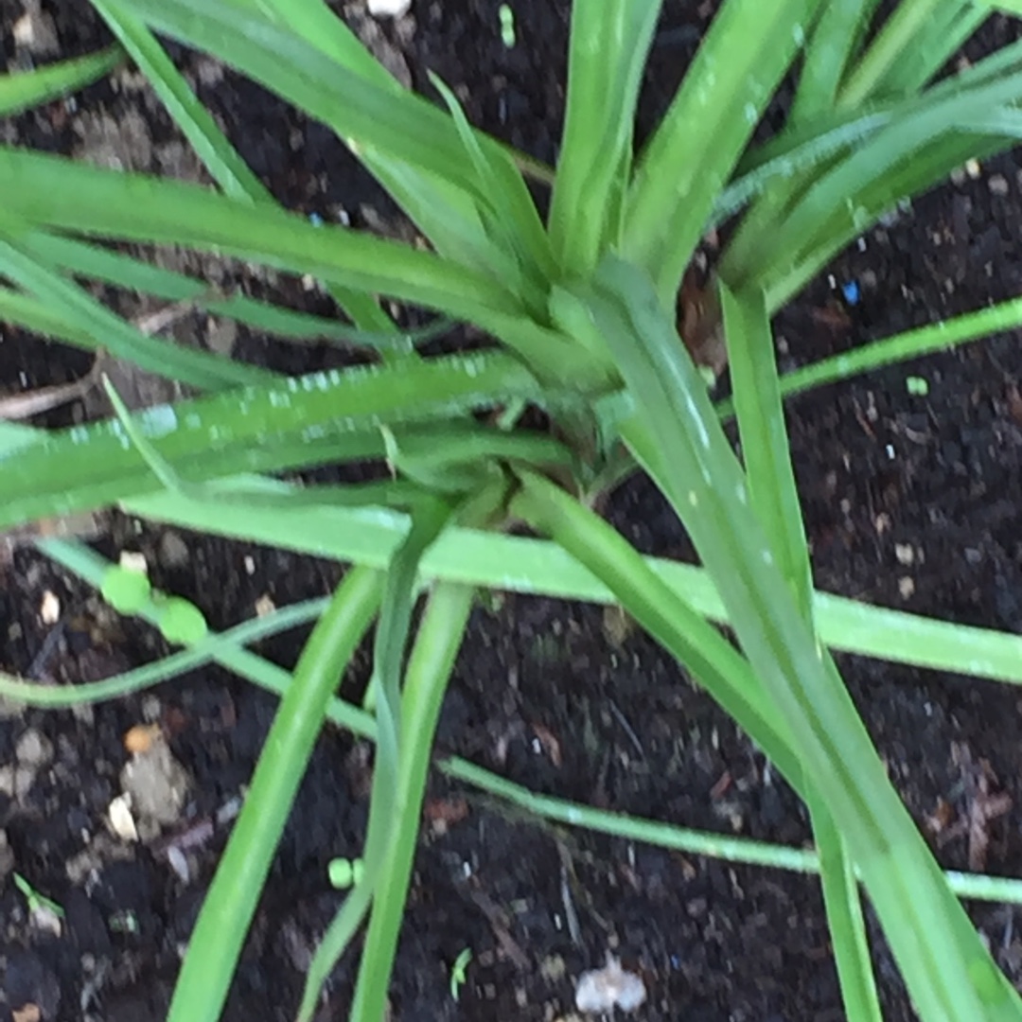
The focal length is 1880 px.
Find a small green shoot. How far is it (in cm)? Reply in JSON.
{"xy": [166, 607], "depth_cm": 42.5}
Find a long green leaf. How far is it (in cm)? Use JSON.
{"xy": [220, 302], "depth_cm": 36.7}
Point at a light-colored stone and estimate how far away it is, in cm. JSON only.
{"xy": [155, 784], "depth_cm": 43.2}
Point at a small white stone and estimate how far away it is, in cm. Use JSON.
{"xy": [609, 988], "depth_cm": 43.0}
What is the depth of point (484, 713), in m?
0.430
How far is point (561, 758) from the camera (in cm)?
43.0
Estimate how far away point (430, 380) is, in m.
0.328
